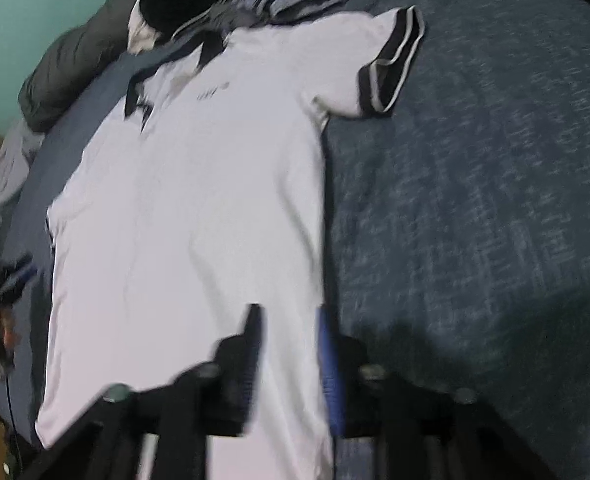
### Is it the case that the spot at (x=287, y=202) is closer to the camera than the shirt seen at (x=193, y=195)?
Yep

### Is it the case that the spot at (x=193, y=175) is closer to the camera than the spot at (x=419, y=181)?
Nope

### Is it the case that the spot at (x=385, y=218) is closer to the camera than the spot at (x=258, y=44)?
Yep

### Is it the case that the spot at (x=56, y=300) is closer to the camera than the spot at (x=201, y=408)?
Nope

